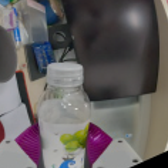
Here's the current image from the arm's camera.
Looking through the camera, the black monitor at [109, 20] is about 0.371 meters away.
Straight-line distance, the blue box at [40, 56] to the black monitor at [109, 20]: 0.268 meters.
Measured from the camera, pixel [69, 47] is 0.490 meters away.
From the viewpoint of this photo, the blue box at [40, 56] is 0.411 meters away.
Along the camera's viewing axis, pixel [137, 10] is 0.340 meters out.
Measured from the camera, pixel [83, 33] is 0.401 meters away.
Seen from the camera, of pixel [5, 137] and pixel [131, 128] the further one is pixel [131, 128].
